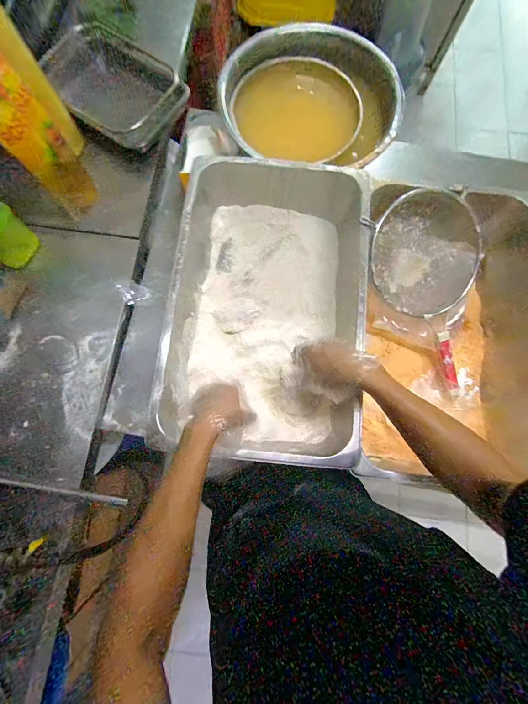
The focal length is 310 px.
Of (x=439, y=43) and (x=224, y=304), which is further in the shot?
(x=439, y=43)

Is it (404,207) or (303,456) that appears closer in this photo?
(303,456)

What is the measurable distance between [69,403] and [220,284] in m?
0.38

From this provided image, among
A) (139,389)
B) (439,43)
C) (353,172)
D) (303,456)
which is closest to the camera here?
(303,456)

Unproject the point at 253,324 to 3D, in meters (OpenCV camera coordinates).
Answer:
(-0.021, -0.058, 0.643)

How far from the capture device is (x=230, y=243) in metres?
0.69

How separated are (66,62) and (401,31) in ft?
4.22

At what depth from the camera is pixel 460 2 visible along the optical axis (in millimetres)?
1436

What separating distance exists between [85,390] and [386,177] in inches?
36.59

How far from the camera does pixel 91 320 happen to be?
677mm

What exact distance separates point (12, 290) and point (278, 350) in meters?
0.56

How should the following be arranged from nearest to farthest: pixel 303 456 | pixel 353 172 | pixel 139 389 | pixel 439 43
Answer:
pixel 303 456, pixel 353 172, pixel 139 389, pixel 439 43

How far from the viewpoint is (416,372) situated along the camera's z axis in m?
0.63

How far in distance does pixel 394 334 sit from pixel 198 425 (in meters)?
0.45

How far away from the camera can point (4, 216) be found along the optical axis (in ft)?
1.88

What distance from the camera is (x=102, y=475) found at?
1.912 feet

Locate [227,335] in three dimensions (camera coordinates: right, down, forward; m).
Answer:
(-0.075, -0.034, 0.633)

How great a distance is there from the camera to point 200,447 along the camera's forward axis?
399mm

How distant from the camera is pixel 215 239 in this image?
0.68 m

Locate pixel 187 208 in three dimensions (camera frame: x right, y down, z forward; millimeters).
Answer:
(-138, -260, 560)

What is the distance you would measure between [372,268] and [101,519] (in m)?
0.65

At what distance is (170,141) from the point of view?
723 millimetres

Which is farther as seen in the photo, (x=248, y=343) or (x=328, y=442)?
(x=248, y=343)
